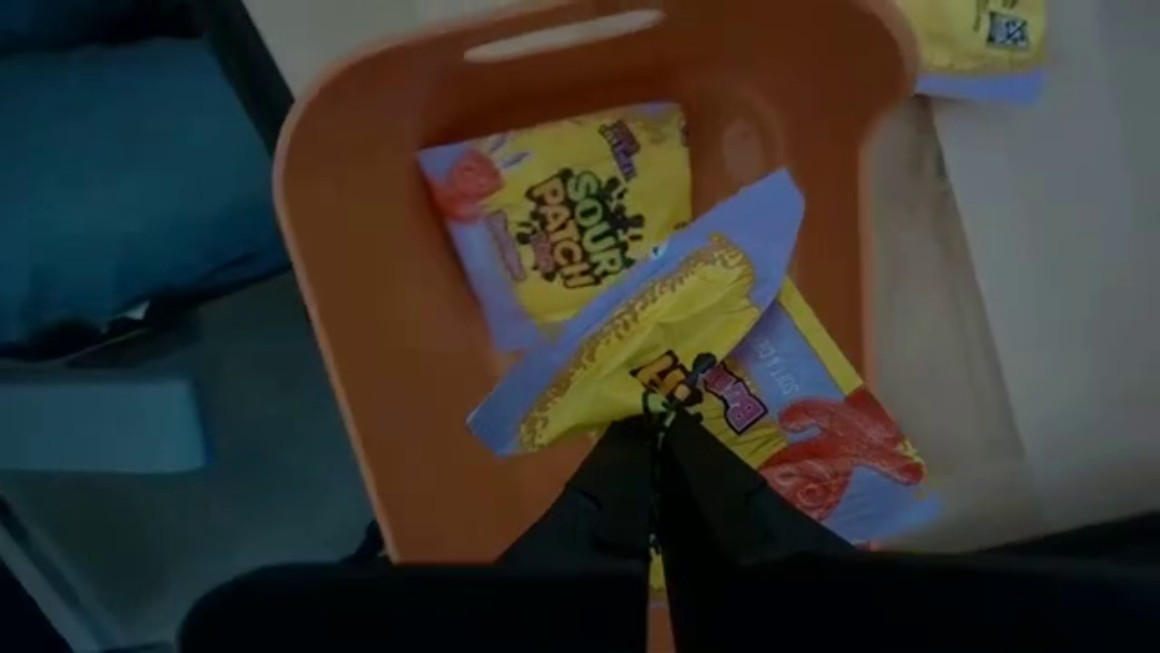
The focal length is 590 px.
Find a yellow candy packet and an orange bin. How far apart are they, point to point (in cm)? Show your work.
Yellow candy packet: pixel (562, 193), depth ≈ 19.1 cm
Orange bin: pixel (783, 71), depth ≈ 15.6 cm
Difference in the image plane ≈ 6.5 cm
Depth difference = 19.1 - 15.6 = 3.5 cm
Total distance = sqrt(difference in the image plane^2 + depth difference^2) = sqrt(6.5^2 + 3.5^2) = 7.4 cm
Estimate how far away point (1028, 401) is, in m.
0.20
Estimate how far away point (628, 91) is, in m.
0.18
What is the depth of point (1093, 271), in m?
0.19
